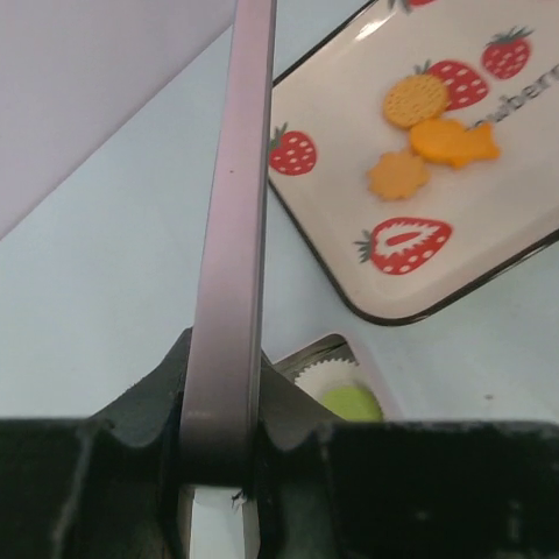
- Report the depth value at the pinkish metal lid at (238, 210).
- 3.8 in.
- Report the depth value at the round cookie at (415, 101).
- 14.1 in.
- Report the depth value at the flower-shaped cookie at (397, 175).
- 13.7 in.
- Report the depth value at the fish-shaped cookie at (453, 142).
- 13.1 in.
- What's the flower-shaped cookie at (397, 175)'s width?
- 1.6 in.
